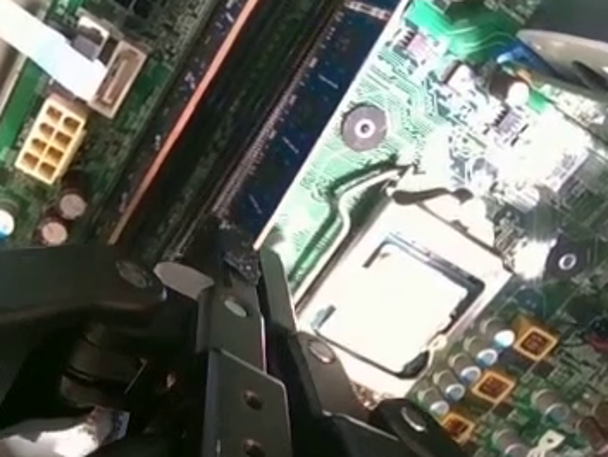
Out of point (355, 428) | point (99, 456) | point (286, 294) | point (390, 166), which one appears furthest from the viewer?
point (390, 166)

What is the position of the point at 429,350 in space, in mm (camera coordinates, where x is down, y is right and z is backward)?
(37, 37, -207)

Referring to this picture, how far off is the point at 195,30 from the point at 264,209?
0.04m

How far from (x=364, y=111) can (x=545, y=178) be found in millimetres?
55

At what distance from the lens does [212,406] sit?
86 millimetres

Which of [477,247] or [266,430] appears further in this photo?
[477,247]

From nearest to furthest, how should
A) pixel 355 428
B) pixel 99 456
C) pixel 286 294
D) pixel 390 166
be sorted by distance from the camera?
pixel 99 456 < pixel 355 428 < pixel 286 294 < pixel 390 166

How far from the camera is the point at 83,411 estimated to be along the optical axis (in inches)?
4.09

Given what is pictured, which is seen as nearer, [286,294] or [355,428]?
[355,428]

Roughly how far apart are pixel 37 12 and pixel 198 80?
0.173ft

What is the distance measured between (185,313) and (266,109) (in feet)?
0.22

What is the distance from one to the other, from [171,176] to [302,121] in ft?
0.11

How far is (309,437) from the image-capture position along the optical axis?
0.340ft

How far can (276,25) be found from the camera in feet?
0.53

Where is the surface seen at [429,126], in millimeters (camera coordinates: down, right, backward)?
(-26, 32, -184)

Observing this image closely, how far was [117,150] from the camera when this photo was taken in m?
0.17

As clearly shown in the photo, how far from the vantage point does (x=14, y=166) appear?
6.52 inches

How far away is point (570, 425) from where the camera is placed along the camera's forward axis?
236mm

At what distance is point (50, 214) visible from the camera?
0.16 meters

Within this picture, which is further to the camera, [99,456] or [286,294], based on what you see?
[286,294]

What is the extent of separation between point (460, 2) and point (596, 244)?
82mm

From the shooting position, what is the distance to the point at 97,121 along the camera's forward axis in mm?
161

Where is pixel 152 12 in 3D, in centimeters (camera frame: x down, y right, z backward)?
(-4.9, -3.5, -15.7)
